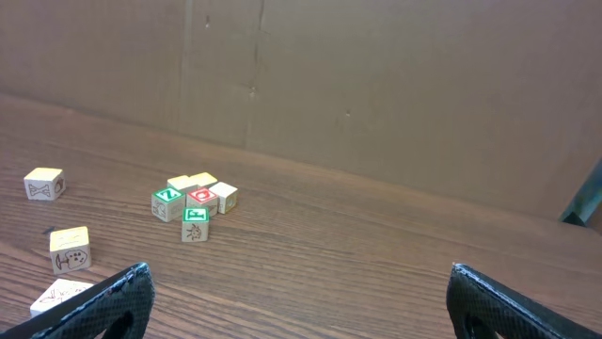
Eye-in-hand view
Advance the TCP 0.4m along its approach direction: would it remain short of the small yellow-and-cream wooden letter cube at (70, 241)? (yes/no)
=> no
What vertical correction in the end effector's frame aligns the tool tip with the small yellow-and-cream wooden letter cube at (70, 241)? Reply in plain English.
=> The up/down move of the end effector in its own frame that lines it up with the small yellow-and-cream wooden letter cube at (70, 241) is 0.117m down.
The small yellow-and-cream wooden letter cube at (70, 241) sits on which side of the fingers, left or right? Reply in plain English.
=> Measured against the claw, the small yellow-and-cream wooden letter cube at (70, 241) lies left.
